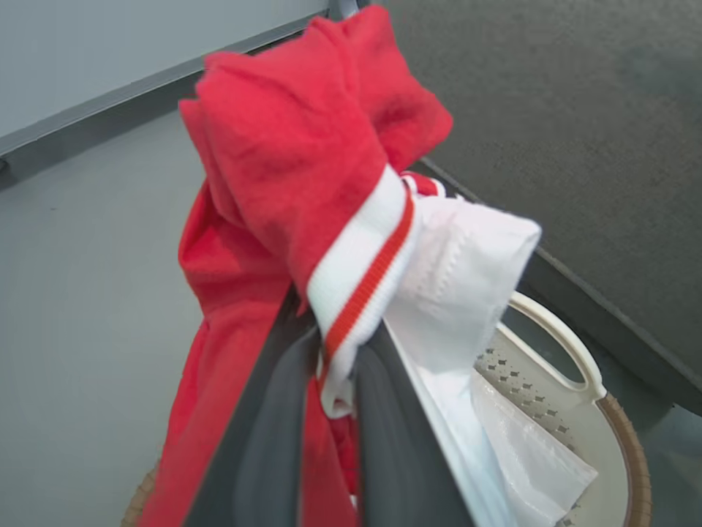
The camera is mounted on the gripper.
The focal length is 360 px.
Distance from the surface at x=173, y=113 to the surface at x=651, y=88? ~54.8 centimetres
Estimate how far from the lens the surface at x=586, y=374 is. The camera is 25.3 centimetres from the surface at x=586, y=374.
How far back from the surface at x=484, y=92 is the surface at x=5, y=274 along the optical axis? It's 5.4 centimetres deeper.
For this image, determine the depth of the surface at x=130, y=489. 29.1 centimetres or so.
Identify whichever of the surface at x=651, y=88 and the surface at x=173, y=113 lies farther from the camera. It would be the surface at x=173, y=113.
I need to know if the surface at x=631, y=153 is closer than 50 centimetres to the camera. Yes
